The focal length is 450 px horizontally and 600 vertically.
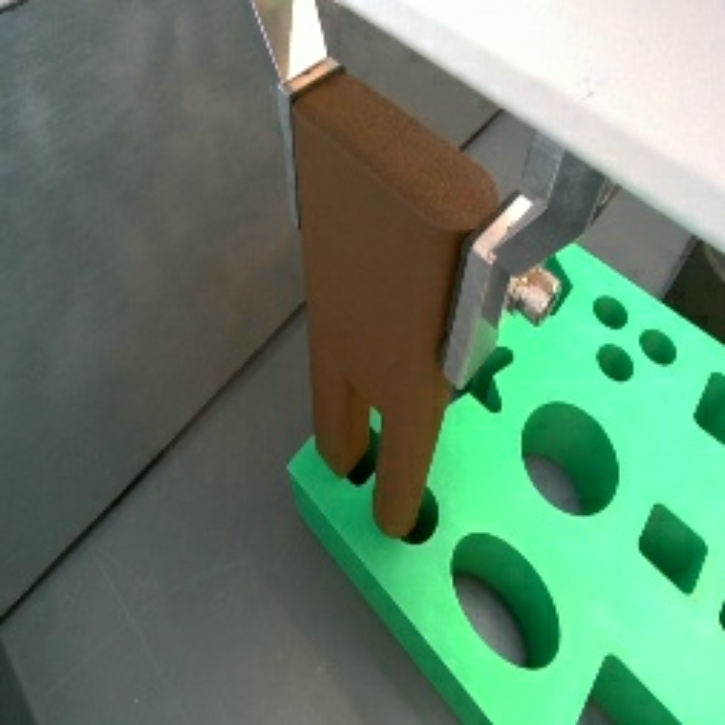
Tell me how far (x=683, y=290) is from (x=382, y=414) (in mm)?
260

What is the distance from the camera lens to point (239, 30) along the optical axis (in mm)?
321

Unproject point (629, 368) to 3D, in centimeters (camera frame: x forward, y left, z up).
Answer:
(28.1, -16.6, -0.3)

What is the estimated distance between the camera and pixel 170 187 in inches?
11.72

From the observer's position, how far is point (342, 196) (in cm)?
13.7

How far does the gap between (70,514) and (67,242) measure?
0.409 ft

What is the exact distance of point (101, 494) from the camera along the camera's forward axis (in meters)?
0.28

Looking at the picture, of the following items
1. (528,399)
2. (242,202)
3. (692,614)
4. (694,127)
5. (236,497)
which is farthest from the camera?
(242,202)

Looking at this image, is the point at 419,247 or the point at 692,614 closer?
the point at 419,247

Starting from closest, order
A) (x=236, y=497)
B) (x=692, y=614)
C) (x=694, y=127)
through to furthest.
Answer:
(x=694, y=127) → (x=692, y=614) → (x=236, y=497)

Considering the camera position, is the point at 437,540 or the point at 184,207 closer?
the point at 437,540

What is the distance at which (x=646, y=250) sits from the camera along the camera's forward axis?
1.283 ft

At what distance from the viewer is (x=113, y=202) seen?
0.915 feet

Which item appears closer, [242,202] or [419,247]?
[419,247]

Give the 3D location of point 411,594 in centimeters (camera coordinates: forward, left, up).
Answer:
(21.6, -2.3, -8.4)

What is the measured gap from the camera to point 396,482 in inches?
7.70

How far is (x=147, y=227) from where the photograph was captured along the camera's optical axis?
0.29 meters

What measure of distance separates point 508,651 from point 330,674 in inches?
3.88

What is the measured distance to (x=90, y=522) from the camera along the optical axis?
27.7cm

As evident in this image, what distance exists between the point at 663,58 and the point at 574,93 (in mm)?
11

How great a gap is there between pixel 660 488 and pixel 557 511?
59 millimetres

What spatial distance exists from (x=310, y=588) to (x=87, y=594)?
134 mm

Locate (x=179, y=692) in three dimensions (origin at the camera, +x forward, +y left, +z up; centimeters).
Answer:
(24.0, 10.0, -13.5)
